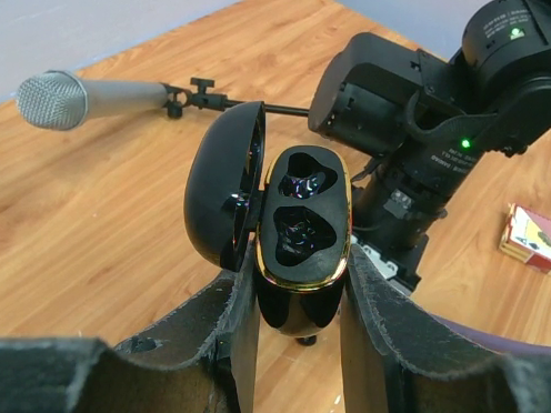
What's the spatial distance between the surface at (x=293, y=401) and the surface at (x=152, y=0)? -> Measured in 3D, the distance from the surface at (x=293, y=401) to the surface at (x=152, y=0) is 548 millimeters.
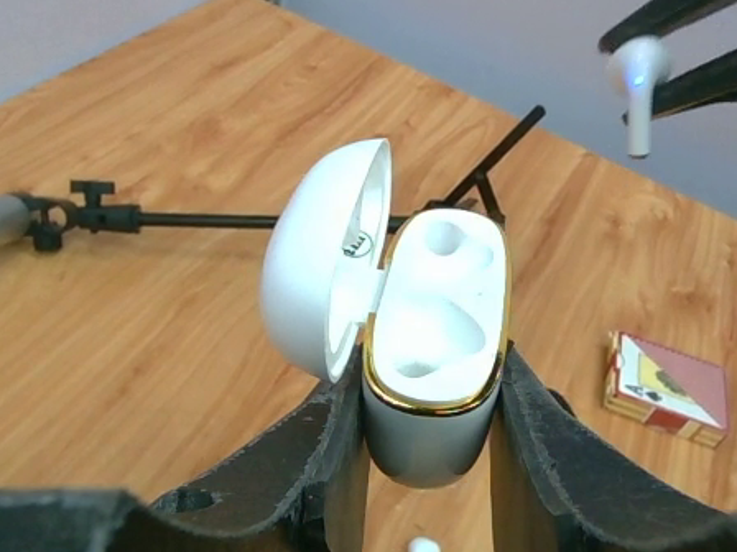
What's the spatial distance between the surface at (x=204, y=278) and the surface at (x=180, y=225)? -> Measured in 3D, the distance from the surface at (x=204, y=278) to the surface at (x=180, y=225) is 41 millimeters.
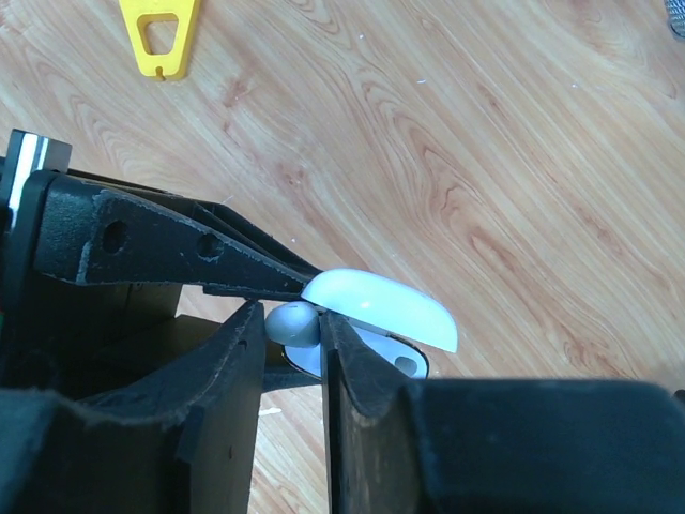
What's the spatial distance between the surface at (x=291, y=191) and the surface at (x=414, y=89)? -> Measured in 3D, the distance from the surface at (x=291, y=191) to the surface at (x=414, y=89) is 137 millimeters.
